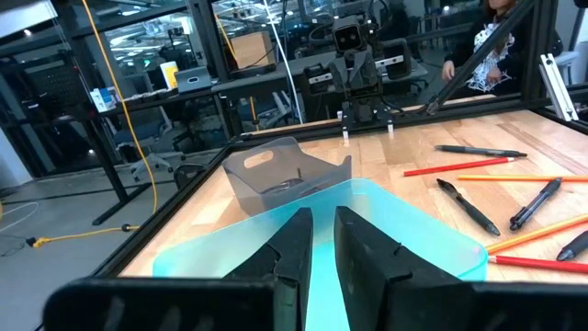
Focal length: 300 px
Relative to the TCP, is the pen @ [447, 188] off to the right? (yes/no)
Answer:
Yes.
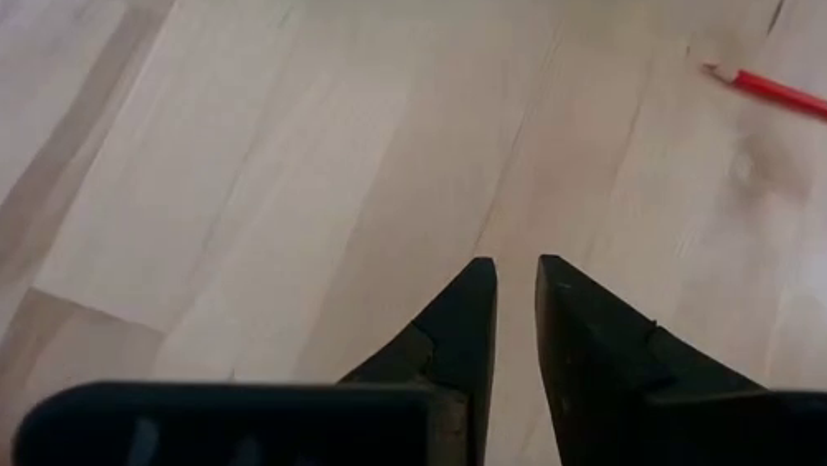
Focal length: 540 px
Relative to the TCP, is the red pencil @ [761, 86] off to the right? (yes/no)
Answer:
Yes.
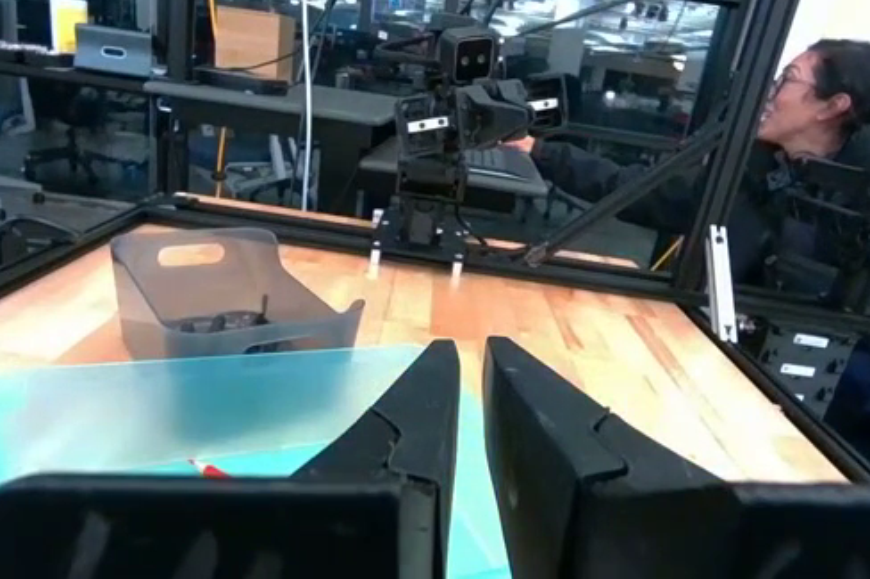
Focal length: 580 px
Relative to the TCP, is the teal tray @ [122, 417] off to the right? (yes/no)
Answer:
No.
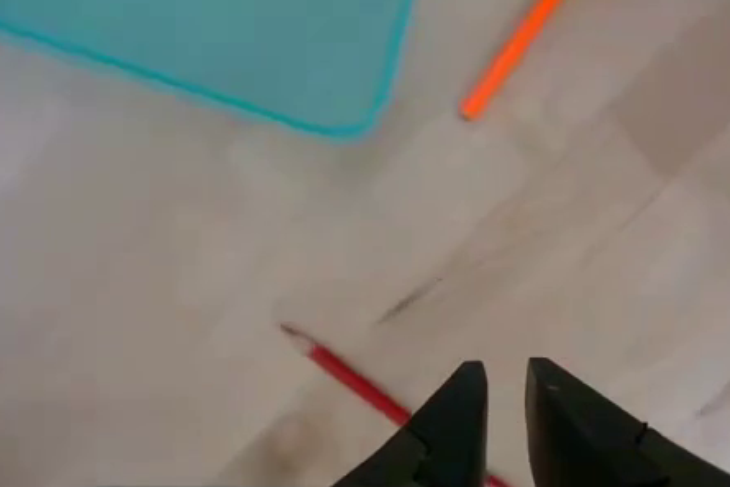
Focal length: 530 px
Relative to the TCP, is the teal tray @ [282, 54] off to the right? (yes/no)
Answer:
No.
